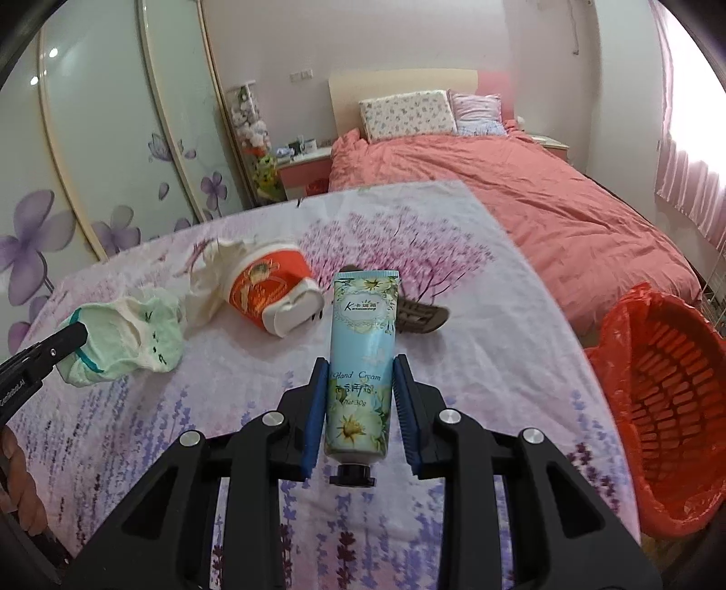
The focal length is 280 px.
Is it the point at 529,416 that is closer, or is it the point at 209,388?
the point at 529,416

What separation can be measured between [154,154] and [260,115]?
3.432ft

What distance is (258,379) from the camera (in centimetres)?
19.9

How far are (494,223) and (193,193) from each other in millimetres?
1704

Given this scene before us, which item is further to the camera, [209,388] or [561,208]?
[561,208]

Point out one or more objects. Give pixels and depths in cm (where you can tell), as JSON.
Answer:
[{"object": "tipped red paper cup", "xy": [272, 290], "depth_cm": 21.9}, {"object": "light blue hand cream tube", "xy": [363, 354], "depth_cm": 11.5}, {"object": "red bag", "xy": [667, 408]}, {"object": "brown hair clip", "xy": [421, 315], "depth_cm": 20.9}, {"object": "pale green sock", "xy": [132, 336]}, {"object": "coral quilt", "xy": [544, 199], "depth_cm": 89.4}]

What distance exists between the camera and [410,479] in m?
0.13

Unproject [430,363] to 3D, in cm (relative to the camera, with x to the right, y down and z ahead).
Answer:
(4.7, 4.8, 18.9)

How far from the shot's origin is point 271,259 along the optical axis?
23.6 cm

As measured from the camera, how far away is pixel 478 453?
6.1 centimetres

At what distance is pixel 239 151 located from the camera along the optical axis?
6.223ft

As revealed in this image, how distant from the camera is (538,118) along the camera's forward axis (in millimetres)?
1796

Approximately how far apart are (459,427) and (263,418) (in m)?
0.06

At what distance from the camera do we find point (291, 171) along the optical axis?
1830mm

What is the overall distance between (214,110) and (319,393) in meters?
2.33

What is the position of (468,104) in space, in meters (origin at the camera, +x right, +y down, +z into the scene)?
(0.792, -1.446, 1.647)

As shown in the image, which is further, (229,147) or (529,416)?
(229,147)

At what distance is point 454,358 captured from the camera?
0.619ft
